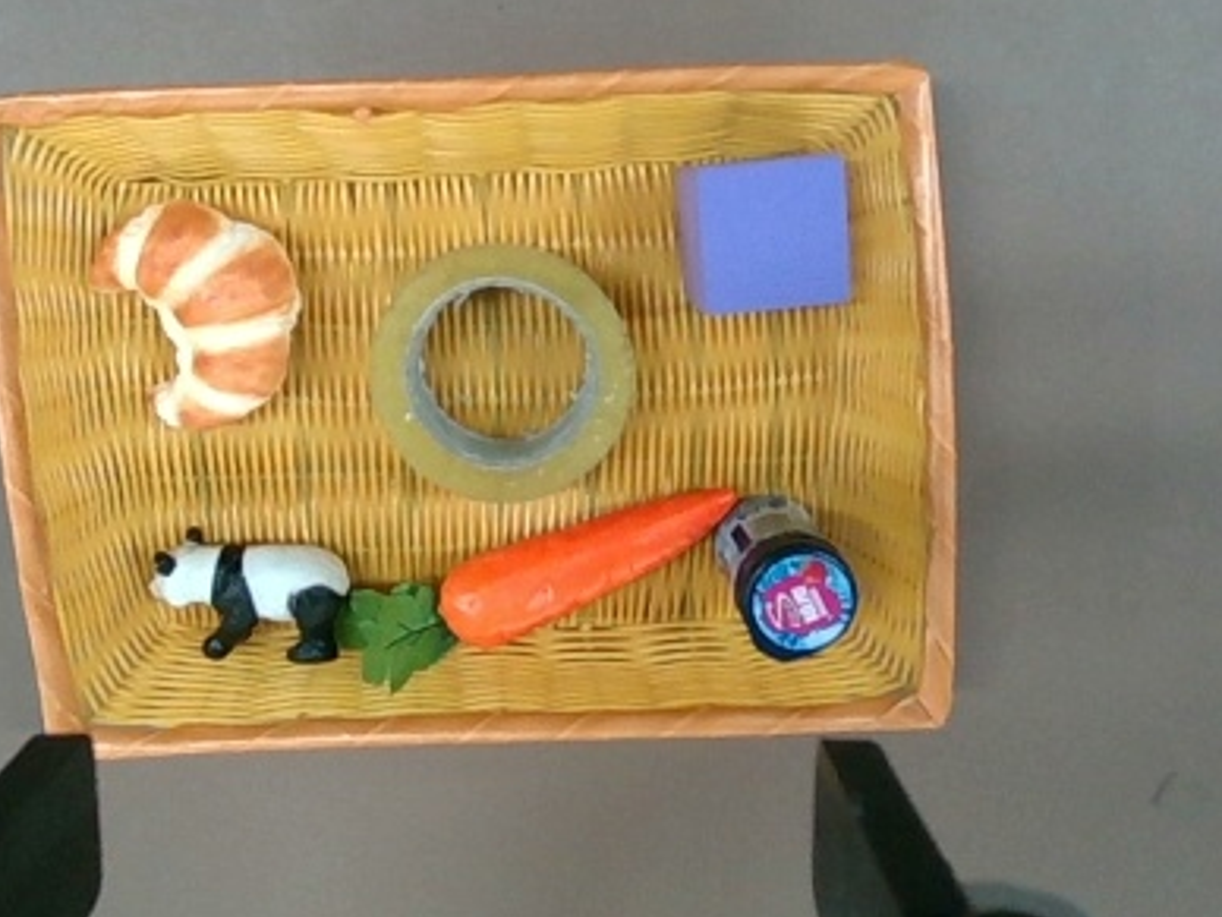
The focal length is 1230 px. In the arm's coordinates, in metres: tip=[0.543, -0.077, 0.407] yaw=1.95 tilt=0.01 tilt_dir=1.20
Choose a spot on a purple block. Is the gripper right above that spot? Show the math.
Purple block: at (763, 225)
Where the gripper would land: (506, 402)
Gap right in the picture ~ 0.107 m
Gap up in the picture ~ 0.080 m
Picture right, in the arm's axes = (cos(yaw), sin(yaw)) = (cos(1.95), sin(1.95)) = (-0.370, 0.929)
Picture up, in the arm's axes = (-sin(yaw), cos(yaw)) = (-0.929, -0.370)
Move = gap right * picture right + gap up * picture up = 0.107 * (-0.370, 0.929) + 0.080 * (-0.929, -0.370) = (-0.114, 0.070) m
Target = tip + move = (0.543, -0.077) + (-0.114, 0.070) = (0.429, -0.007) m
Distance to move = sqrt((-0.114)**2 + 0.070**2) = 0.134 m
Lined up (within 0.02 m)? 0.134 >= 0.02, so no
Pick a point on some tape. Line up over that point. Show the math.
Tape: at (464, 461)
Where the gripper would land: (506, 402)
Gap right in the picture ~ -0.018 m
Gap up in the picture ~ -0.019 m
Picture right, in the arm's axes = (cos(yaw), sin(yaw)) = (cos(1.95), sin(1.95)) = (-0.370, 0.929)
Picture up, in the arm's axes = (-sin(yaw), cos(yaw)) = (-0.929, -0.370)
Move = gap right * picture right + gap up * picture up = -0.018 * (-0.370, 0.929) + (-0.019) * (-0.929, -0.370) = (0.024, -0.010) m
Target = tip + move = (0.543, -0.077) + (0.024, -0.010) = (0.567, -0.087) m
Distance to move = sqrt(0.024**2 + (-0.010)**2) = 0.026 m
Already lined up (within 0.02 m)? 0.026 >= 0.02, so no
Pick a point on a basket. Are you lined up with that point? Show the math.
Basket: at (820, 408)
Where the gripper would land: (506, 402)
Gap right in the picture ~ 0.145 m
Gap up in the picture ~ -0.004 m
Picture right, in the arm's axes = (cos(yaw), sin(yaw)) = (cos(1.95), sin(1.95)) = (-0.370, 0.929)
Picture up, in the arm's axes = (-sin(yaw), cos(yaw)) = (-0.929, -0.370)
Move = gap right * picture right + gap up * picture up = 0.145 * (-0.370, 0.929) + (-0.004) * (-0.929, -0.370) = (-0.050, 0.136) m
Target = tip + move = (0.543, -0.077) + (-0.050, 0.136) = (0.493, 0.059) m
Distance to move = sqrt((-0.050)**2 + 0.136**2) = 0.145 m
Lined up (within 0.02 m)? 0.145 >= 0.02, so no
